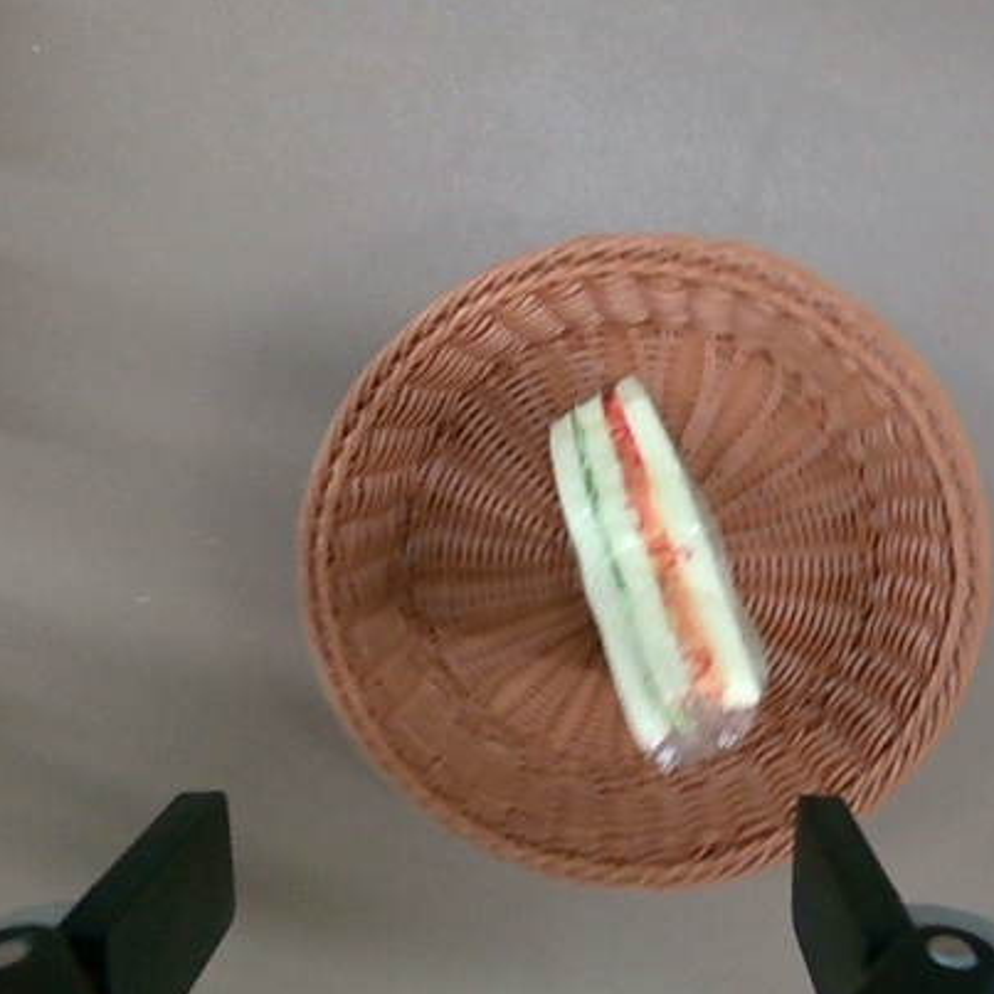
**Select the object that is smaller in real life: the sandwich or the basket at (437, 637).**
the sandwich

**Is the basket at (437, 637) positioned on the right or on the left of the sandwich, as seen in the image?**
left

